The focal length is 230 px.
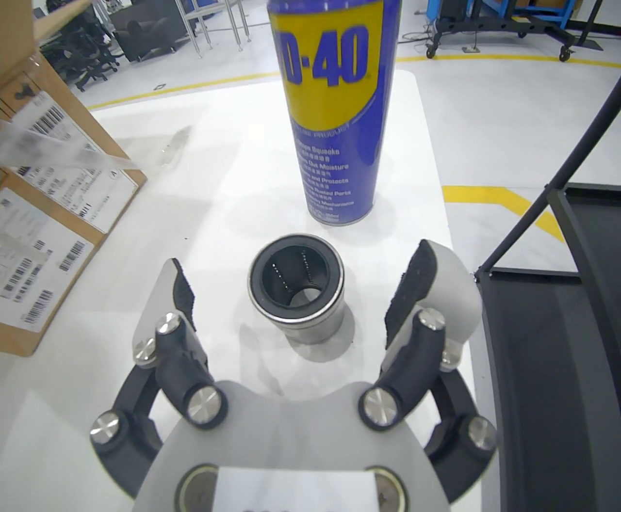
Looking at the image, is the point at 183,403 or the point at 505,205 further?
the point at 505,205

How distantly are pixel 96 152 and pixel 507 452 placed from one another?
3.010ft

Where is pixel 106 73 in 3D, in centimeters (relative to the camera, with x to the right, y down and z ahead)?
(-307.2, -278.2, 337.5)

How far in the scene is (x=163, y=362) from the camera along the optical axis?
0.07 meters

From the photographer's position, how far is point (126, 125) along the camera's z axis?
0.41 metres

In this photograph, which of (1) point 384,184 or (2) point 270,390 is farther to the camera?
(1) point 384,184

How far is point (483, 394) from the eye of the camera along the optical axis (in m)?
0.58

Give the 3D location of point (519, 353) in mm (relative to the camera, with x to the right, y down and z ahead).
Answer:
(583, 277, 565)

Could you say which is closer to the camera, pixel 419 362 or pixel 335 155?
pixel 419 362

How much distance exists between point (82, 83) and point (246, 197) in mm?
5025

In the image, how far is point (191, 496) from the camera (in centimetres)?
4.5

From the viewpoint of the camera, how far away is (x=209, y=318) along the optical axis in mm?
191

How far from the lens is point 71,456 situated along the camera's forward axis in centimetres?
15.3

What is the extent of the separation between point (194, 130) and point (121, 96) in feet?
11.14

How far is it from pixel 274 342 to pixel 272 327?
0.01 meters

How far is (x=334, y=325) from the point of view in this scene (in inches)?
5.90

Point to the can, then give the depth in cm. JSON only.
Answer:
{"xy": [335, 110], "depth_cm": 12.8}

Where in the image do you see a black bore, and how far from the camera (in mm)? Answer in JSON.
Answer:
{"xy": [297, 296], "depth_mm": 178}

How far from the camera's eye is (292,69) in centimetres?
11.7
